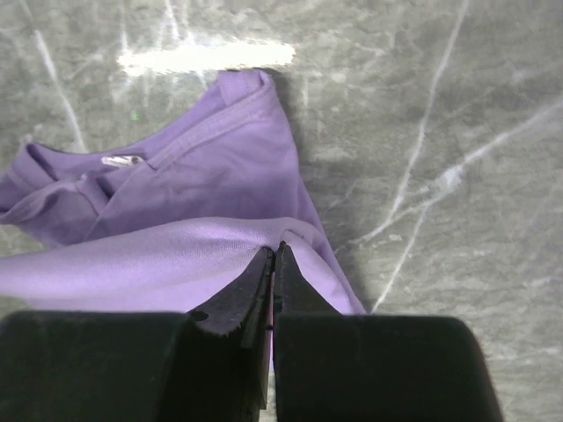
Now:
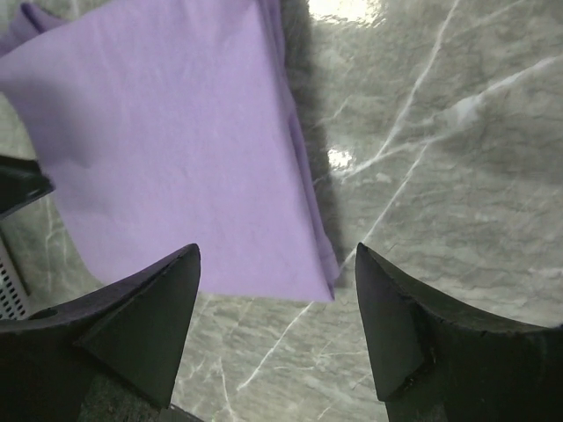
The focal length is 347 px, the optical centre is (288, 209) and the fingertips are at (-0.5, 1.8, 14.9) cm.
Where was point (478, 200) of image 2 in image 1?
[474, 240]
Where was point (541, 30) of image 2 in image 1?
[495, 116]
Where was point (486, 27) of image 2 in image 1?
[455, 118]
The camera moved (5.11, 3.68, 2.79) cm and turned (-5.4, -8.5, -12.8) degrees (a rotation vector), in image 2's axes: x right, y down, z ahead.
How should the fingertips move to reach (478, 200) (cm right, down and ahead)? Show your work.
Match in image 1: (474, 240)
Lens distortion: small
Without the rotation = (474, 240) rotated by (5.4, 8.5, 12.8) degrees = (534, 259)
Parallax in y = 259 - 200 = 59 px
Pixels from centre = 259 - 209 = 50 px
Depth = (focal length · move down - pixels from centre · move ahead) / parallax = (347 · 3.68 - 50 · 2.79) / 59 = (1276.96 - 139.5) / 59 = 1137.46 / 59 = 19.3 cm
Right of the camera = (x - centre x) · depth / focal length = (478 - 288) · 19.3 / 347 = 10.6 cm
Down from the camera = (y - centre y) · depth / focal length = (200 - 209) · 19.3 / 347 = -0.5 cm
Offset = (right, down, depth) - fingertips = (10.6, -0.5, 19.3) - (-0.5, 1.8, 14.9) = (11.1, -2.3, 4.4) cm
Between the fingers? no
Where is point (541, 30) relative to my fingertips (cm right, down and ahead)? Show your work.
Match in image 1: (495, 116)
Lens distortion: small
Without the rotation = (495, 116) rotated by (5.4, 8.5, 12.8) degrees = (601, 129)
Parallax in y = 129 - 30 = 99 px
Pixels from centre = 129 - 209 = -80 px
Depth = (focal length · move down - pixels from centre · move ahead) / parallax = (347 · 3.68 - (-80) · 2.79) / 99 = (1276.96 - (-223.2)) / 99 = 1500.16 / 99 = 15.2 cm
Right of the camera ≈ 11.2 cm
Down from the camera ≈ -8.0 cm
Offset = (right, down, depth) - fingertips = (11.2, -8.0, 15.2) - (-0.5, 1.8, 14.9) = (11.7, -9.8, 0.3) cm
Between the fingers? no
